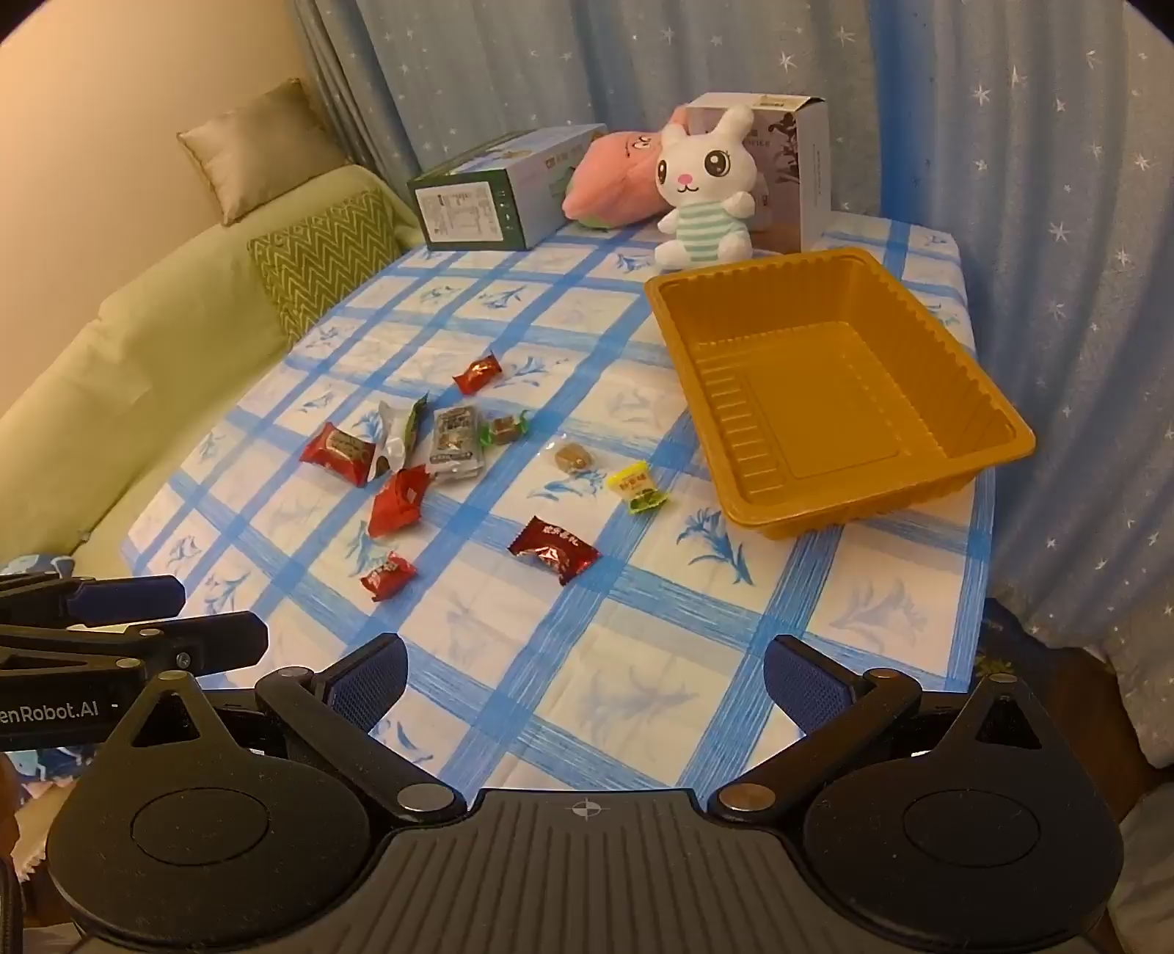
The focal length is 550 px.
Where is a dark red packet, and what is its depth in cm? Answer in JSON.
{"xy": [556, 551], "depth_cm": 35.4}
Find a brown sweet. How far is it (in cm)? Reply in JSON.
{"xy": [571, 459], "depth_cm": 41.1}
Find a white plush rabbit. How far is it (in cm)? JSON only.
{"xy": [705, 188], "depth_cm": 49.1}
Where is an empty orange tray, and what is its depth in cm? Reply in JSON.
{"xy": [837, 382], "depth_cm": 41.3}
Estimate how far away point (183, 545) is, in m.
0.472
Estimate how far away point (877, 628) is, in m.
0.284
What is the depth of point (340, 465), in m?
0.459
